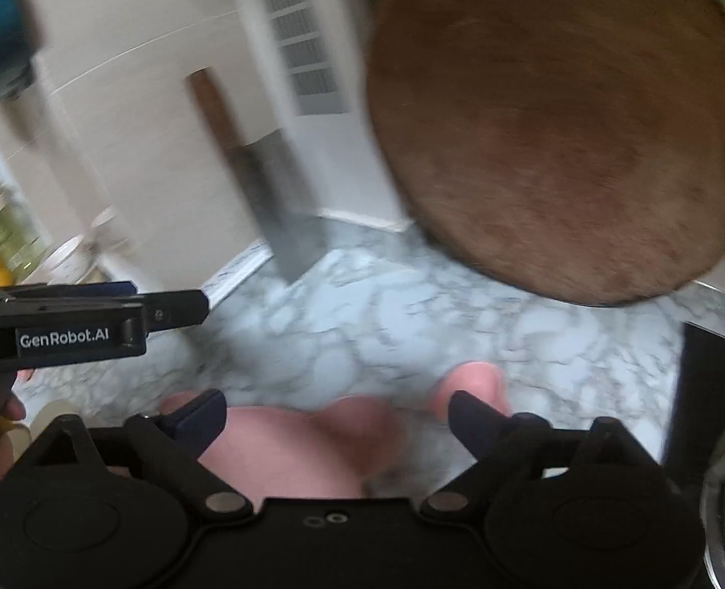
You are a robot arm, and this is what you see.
Say the depth of the surface at [578, 145]. In m, please. Format: JSON
=> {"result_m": 0.252}
Say which is nearer to the lens: the surface at [321, 350] or the surface at [402, 4]. Format: JSON
=> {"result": "surface at [402, 4]"}
Along the optical axis, what's the offset from the surface at [65, 44] to the surface at [144, 395] (m)? Format: JSON
=> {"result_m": 0.207}
Give me the range from the camera to the surface at [411, 360]. In m, please. Format: JSON
=> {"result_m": 0.375}
